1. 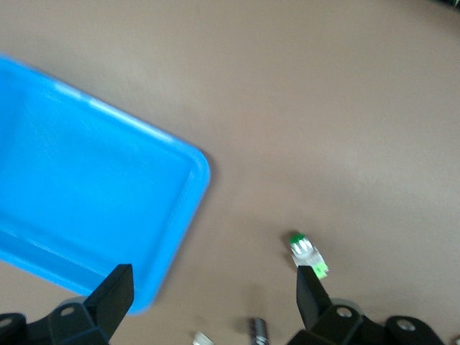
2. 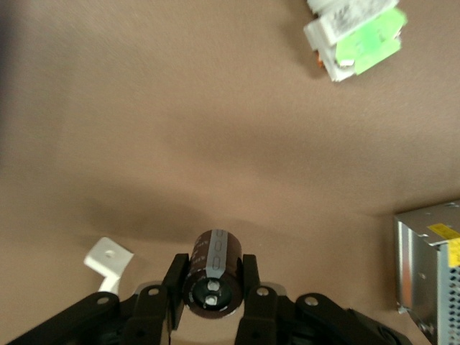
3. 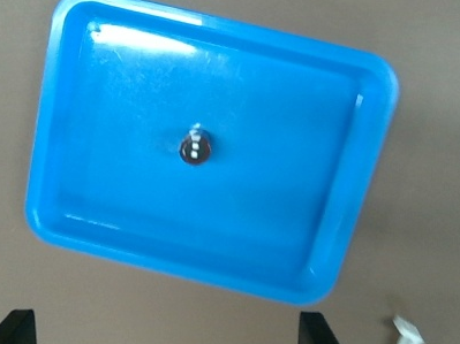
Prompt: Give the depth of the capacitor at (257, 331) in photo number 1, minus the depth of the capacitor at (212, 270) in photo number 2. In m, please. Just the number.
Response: 0.269

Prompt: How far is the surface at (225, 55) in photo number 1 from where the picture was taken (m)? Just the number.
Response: 0.373

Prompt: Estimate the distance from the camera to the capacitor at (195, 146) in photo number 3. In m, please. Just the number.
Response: 0.424

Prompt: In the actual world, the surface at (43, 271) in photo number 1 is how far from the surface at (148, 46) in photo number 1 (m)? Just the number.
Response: 0.348

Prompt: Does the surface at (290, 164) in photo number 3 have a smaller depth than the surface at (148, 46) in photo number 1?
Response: No.

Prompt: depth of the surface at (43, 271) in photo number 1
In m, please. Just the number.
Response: 0.392

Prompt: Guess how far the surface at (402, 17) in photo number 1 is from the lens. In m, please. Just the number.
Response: 0.362

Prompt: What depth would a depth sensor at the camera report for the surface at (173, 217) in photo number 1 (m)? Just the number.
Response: 0.403

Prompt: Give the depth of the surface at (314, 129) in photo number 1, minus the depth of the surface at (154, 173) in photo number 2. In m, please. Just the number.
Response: 0.201

